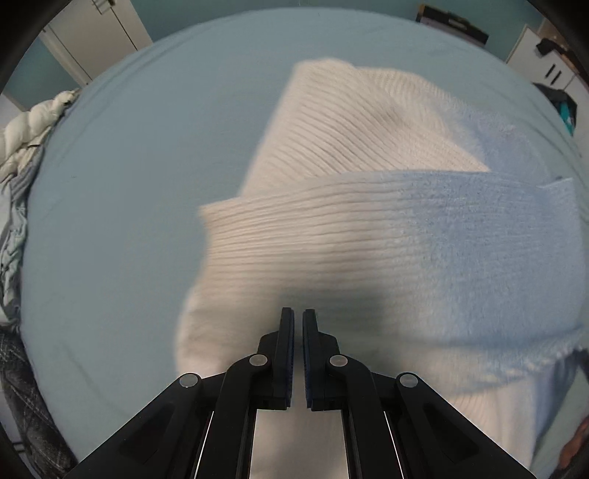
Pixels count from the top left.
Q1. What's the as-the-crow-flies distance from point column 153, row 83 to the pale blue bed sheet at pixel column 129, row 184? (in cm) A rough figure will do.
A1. 24

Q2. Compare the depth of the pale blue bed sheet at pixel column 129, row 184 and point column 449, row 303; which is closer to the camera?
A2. point column 449, row 303

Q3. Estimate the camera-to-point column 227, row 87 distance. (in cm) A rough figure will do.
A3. 24

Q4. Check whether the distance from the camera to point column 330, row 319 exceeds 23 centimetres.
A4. No

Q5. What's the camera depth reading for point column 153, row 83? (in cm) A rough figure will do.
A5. 27

